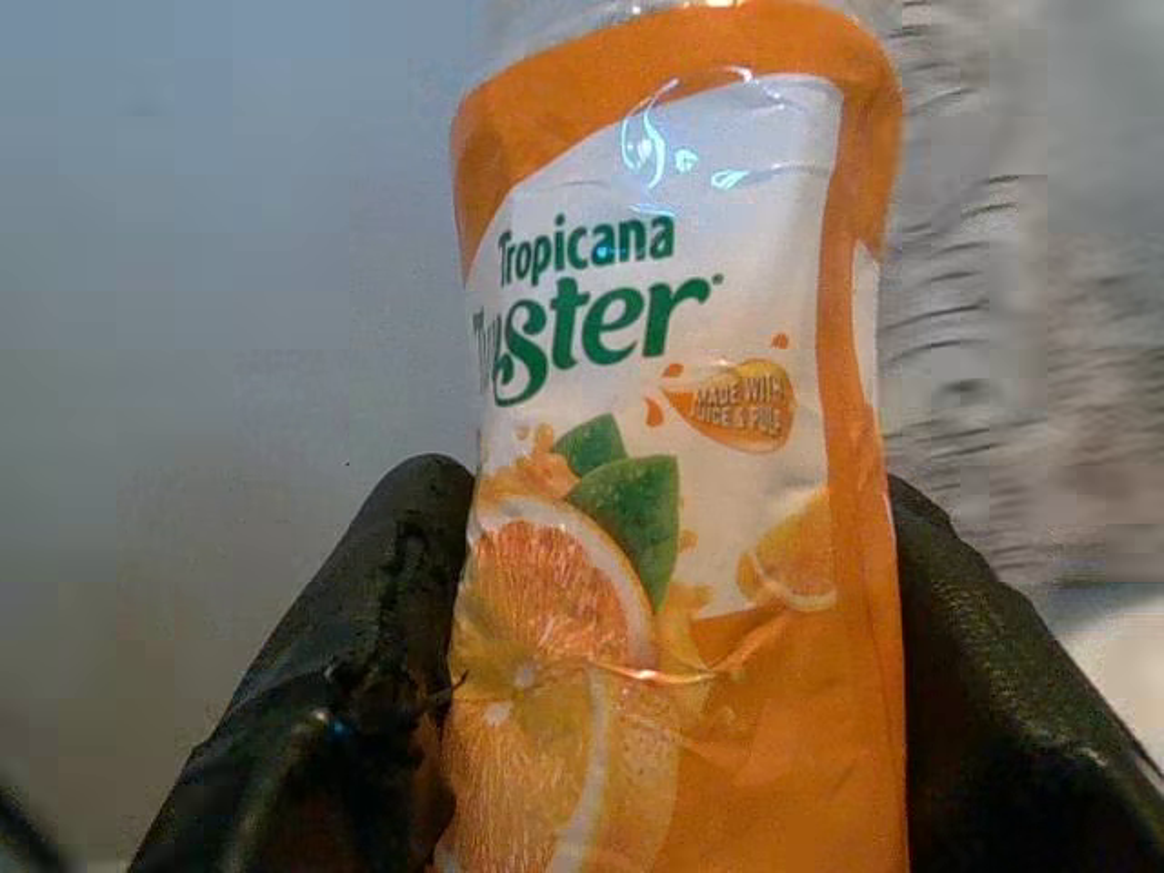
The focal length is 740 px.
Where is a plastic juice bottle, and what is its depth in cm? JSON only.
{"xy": [684, 457], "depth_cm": 6.5}
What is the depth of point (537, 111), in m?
0.074
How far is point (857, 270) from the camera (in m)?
0.072
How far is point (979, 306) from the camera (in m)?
0.286
